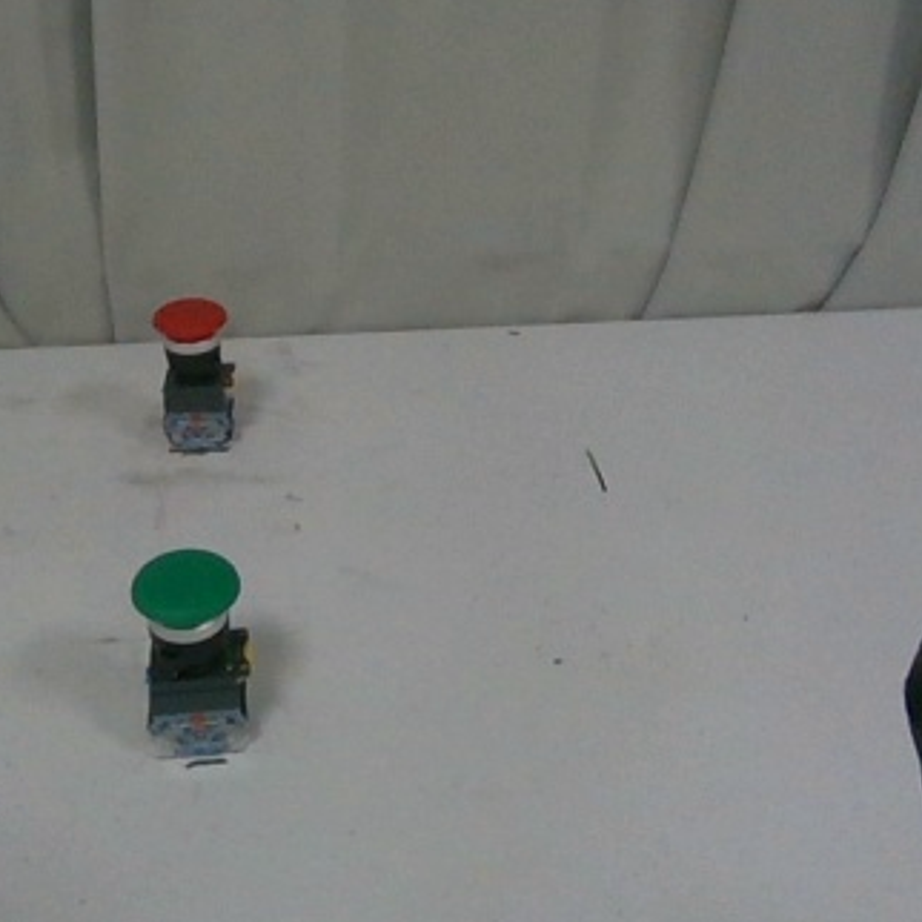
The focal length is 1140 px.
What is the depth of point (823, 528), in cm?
54.1
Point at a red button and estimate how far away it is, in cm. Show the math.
Pixel: (193, 319)
Edge pixels: (156, 320), (227, 320)
Span in pixels = 227 - 156 = 71 px
True span ≈ 3.6 cm
Depth = focal length · true span / span in pixels = 1140 · 3.6 / 71 = 57.8 cm
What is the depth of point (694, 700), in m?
0.449
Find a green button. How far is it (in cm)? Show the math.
Pixel: (184, 591)
Edge pixels: (133, 589), (239, 589)
Span in pixels = 239 - 133 = 106 px
True span ≈ 3.7 cm
Depth = focal length · true span / span in pixels = 1140 · 3.7 / 106 = 39.8 cm
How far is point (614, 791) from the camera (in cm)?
41.1
